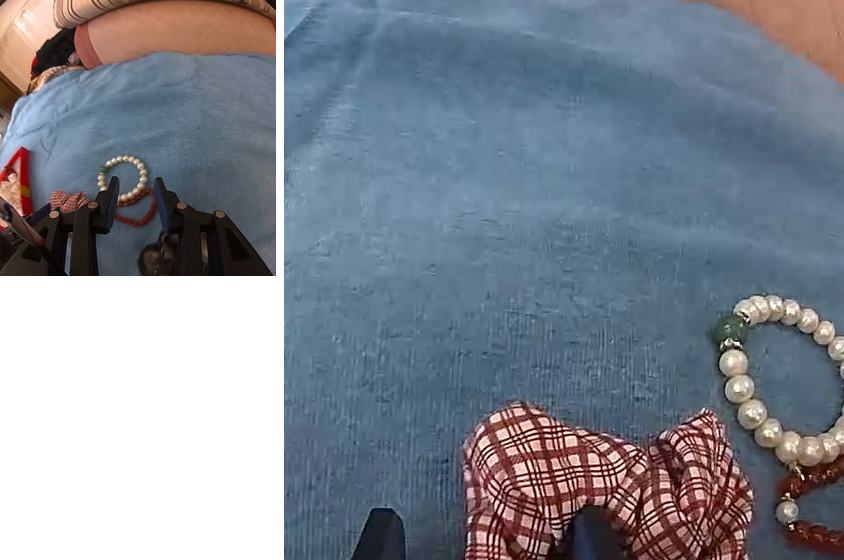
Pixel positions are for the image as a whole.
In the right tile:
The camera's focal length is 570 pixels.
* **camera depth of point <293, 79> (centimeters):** 19
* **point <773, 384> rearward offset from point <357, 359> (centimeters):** 5
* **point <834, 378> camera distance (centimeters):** 20
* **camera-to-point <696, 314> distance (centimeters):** 18
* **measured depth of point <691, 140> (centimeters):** 24
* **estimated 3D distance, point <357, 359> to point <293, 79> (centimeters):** 12
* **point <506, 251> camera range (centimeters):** 17
